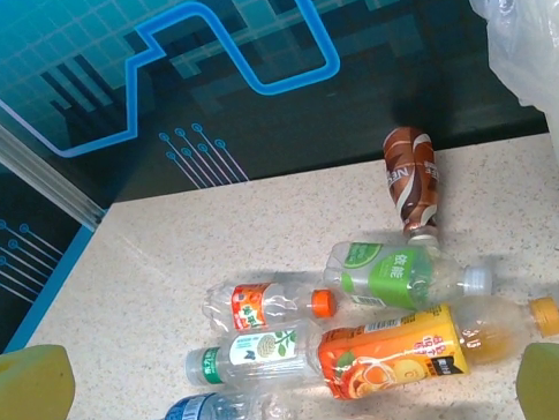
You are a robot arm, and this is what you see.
Camera-to-point column 134, row 376 range? 606 millimeters
Camera-to-point column 105, row 35 range? 599 millimeters
Camera-to-point column 401, row 5 range? 457 millimeters
Camera-to-point column 198, row 112 range? 664 millimeters
Camera-to-point column 486, row 375 range? 390 millimeters
Camera-to-point column 541, row 415 range? 86 millimeters
At what distance from the camera does point column 376, row 150 appear? 625 millimeters
